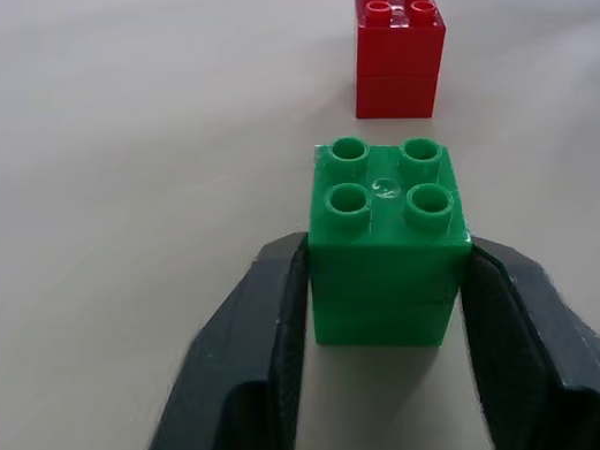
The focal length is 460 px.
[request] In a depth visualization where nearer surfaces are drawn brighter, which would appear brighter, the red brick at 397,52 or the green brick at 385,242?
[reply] the green brick
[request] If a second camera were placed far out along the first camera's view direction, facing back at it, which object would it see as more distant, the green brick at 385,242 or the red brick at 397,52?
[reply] the green brick
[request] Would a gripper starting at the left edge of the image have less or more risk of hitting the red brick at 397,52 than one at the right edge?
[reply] less
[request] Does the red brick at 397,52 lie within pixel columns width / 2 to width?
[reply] yes
